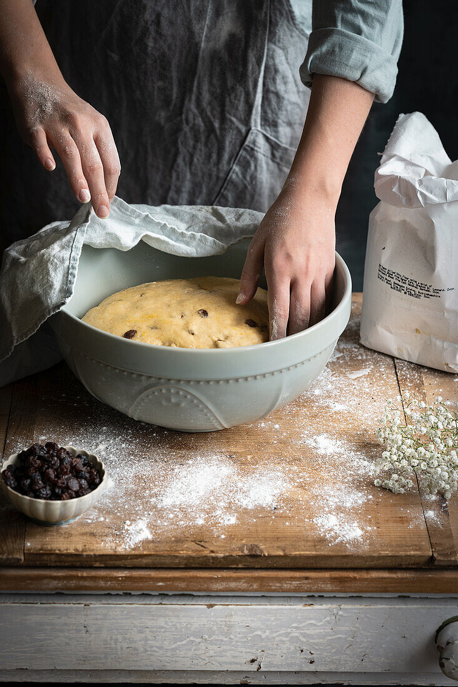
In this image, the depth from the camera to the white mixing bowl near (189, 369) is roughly 96.1 centimeters.
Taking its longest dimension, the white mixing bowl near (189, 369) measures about 29.0 centimeters.
